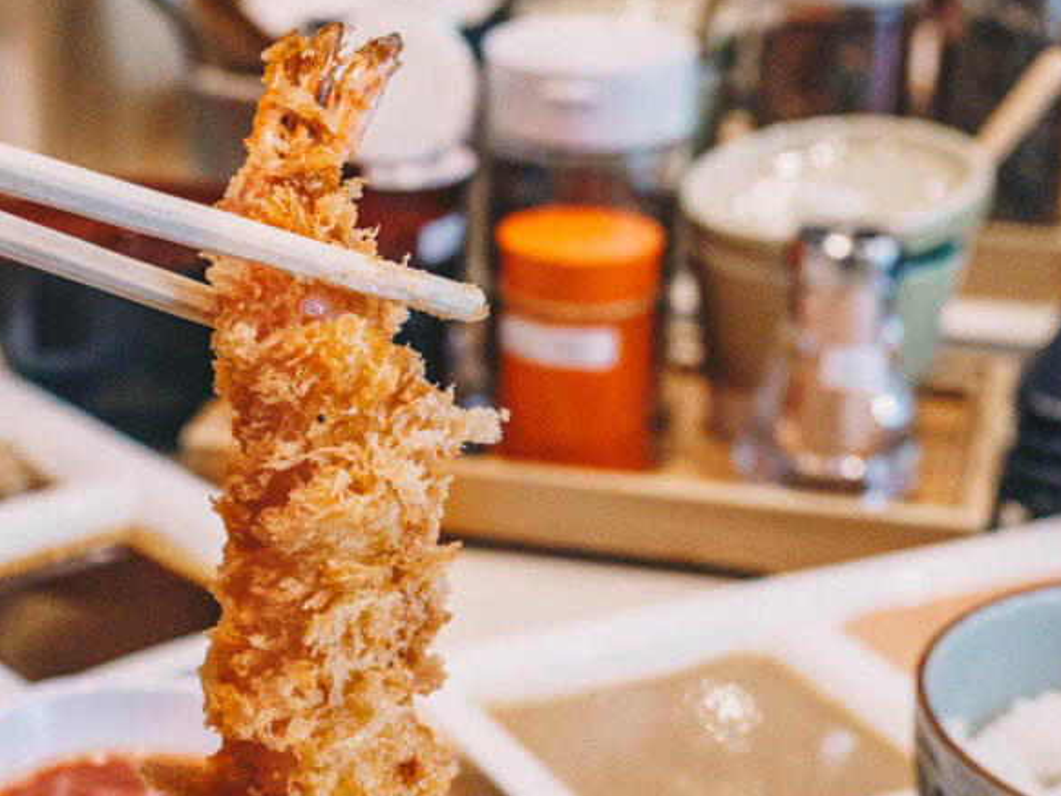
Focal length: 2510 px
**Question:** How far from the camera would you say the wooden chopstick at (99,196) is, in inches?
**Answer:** 13.3 in

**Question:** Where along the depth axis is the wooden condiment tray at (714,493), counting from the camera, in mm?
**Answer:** 629 mm

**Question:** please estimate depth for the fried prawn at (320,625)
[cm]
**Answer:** 36.5 cm

